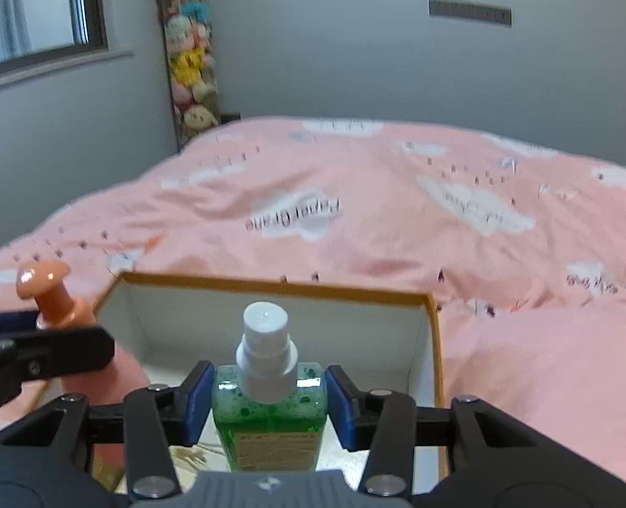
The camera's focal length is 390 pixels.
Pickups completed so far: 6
**how far is it point x=97, y=186 to the open cardboard box seen at x=433, y=346
Use m. Return JSON.**
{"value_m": 1.791}

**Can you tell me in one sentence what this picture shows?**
A black and blue gripper is positioned around a green bottle with a white top, with an open box and a pink bed behind it.

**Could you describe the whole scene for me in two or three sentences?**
This looks like a bedroom with pale walls, a window on the left and a bed covered in pink bedding with white cloud shapes. In front of the bed is an open box with a white inside and brown edges. A gripper reaches in from the bottom with its jaws on either side of a green bottle, and an orange-pink pump bottle stands to the left.

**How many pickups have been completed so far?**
So far, 6 pickups have been completed.

**Compute the depth of the bed seen at x=514, y=346 in camera coordinates. Use m. Return JSON.**
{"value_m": 0.318}

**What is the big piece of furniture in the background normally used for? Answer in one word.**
Sleeping

